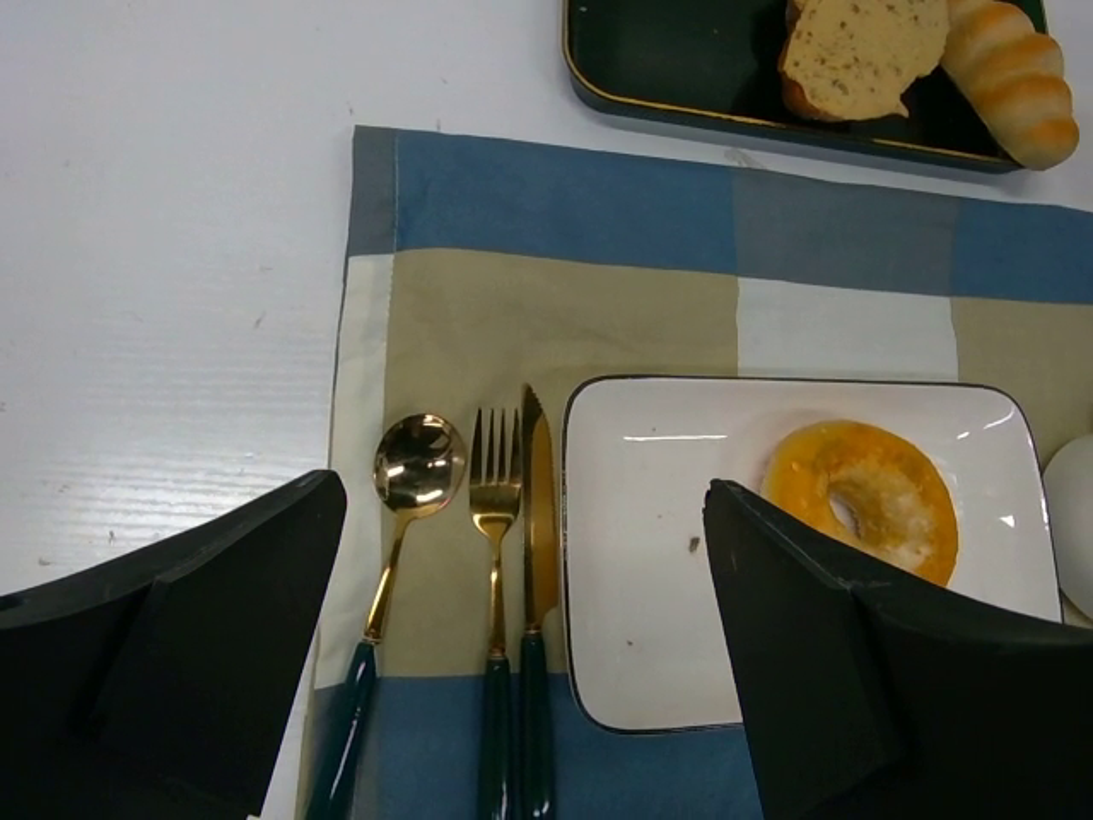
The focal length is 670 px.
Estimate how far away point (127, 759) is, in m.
0.073
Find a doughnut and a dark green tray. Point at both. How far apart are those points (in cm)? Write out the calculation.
Doughnut: pixel (856, 465), depth ≈ 30.6 cm
Dark green tray: pixel (666, 60), depth ≈ 37.2 cm
Offset across the image ≈ 23.3 cm
Depth offset = 37.2 − 30.6 = 6.6 cm
Straight-line distance = √(offset across the image² + depth offset²) = √(23.3² + 6.6²) = 24.2 cm
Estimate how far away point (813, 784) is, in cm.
9.2
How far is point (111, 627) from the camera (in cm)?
7.0
